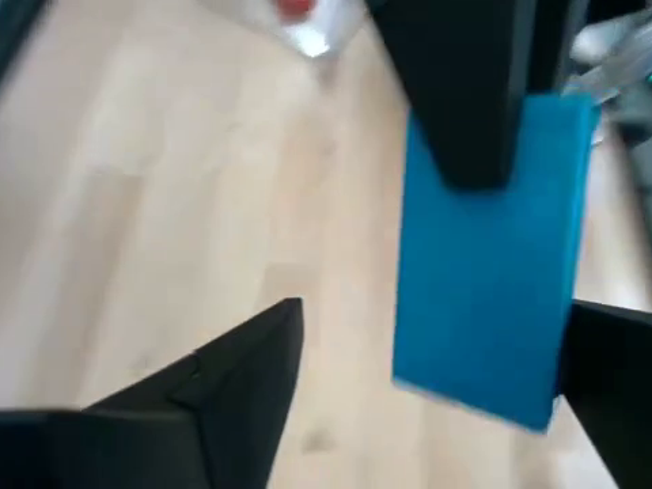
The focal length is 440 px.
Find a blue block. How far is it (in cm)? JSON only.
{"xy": [488, 242], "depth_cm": 8.8}
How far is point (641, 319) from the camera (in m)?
0.078
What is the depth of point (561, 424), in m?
0.422
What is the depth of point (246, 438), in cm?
7.4
